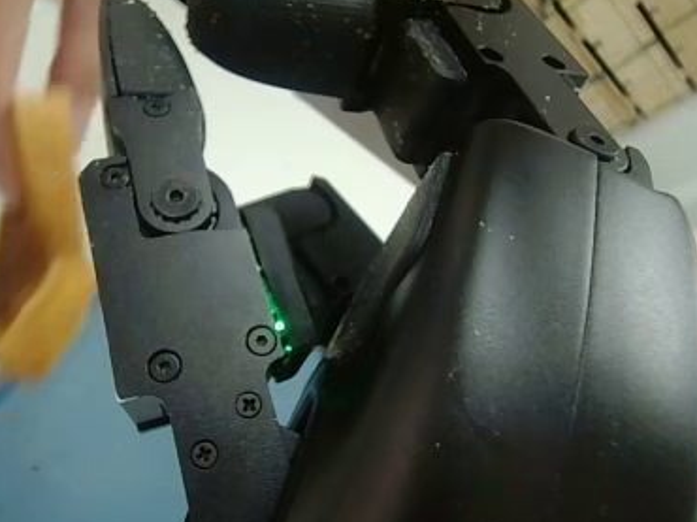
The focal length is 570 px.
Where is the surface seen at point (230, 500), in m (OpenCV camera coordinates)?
(-0.014, 0.028, 0.065)

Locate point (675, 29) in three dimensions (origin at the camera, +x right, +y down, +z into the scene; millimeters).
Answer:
(1670, -1189, 3016)

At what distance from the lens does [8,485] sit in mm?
227

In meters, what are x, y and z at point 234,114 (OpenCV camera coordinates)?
(-0.090, -0.116, 0.440)

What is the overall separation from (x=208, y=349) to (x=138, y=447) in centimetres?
23.4

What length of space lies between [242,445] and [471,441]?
0.089 ft

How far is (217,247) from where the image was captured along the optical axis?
0.246ft

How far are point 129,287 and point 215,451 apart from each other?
0.02 meters

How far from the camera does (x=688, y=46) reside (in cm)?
307.6

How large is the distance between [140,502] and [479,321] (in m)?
0.25

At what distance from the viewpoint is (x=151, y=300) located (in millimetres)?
71

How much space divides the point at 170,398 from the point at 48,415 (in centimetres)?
22.2

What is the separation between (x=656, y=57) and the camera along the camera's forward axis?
315.8 centimetres

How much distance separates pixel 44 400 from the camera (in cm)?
25.1

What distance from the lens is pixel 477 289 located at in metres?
0.06

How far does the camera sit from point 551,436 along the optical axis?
5.8 cm

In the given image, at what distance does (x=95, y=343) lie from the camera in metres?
0.28
